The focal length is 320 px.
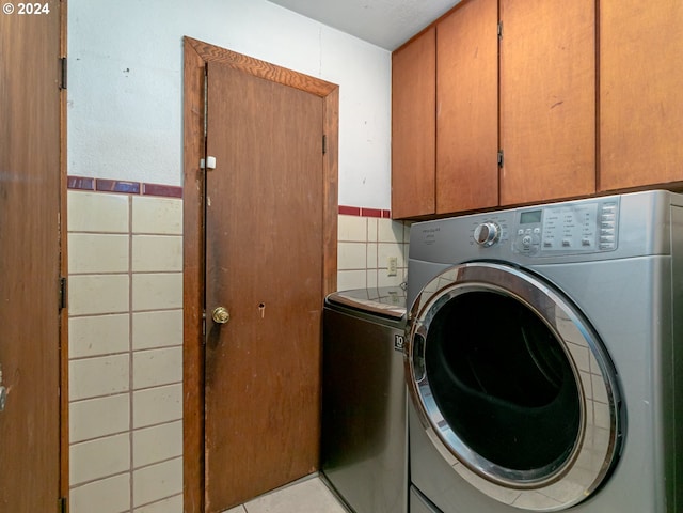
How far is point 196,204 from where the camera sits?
1284 mm

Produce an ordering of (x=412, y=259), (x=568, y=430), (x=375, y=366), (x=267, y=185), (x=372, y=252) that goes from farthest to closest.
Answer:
(x=372, y=252), (x=267, y=185), (x=375, y=366), (x=412, y=259), (x=568, y=430)

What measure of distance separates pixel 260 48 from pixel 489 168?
1.15 meters

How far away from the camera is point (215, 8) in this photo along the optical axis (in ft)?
4.36

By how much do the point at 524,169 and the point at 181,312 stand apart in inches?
58.1

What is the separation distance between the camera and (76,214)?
42.8 inches

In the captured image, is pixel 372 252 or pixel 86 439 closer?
pixel 86 439

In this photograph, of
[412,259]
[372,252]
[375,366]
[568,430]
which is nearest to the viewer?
[568,430]

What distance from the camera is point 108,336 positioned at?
1135 mm

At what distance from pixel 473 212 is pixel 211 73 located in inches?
51.2

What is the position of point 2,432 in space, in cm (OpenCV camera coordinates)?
(-69, 36, 64)

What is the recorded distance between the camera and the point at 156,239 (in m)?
1.22

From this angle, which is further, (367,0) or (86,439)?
(367,0)

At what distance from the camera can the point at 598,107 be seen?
105 cm

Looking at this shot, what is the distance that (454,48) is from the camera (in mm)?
1485

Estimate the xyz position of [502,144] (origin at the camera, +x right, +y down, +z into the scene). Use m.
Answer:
(0.67, -0.46, 1.31)

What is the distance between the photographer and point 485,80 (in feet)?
4.48

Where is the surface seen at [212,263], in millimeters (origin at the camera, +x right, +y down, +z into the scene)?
(-527, 28, 1296)

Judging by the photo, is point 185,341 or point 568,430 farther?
point 185,341

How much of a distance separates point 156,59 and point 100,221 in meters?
0.66

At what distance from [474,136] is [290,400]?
1.48 metres

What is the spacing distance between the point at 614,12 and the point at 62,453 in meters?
2.30

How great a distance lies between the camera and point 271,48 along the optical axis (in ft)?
4.79
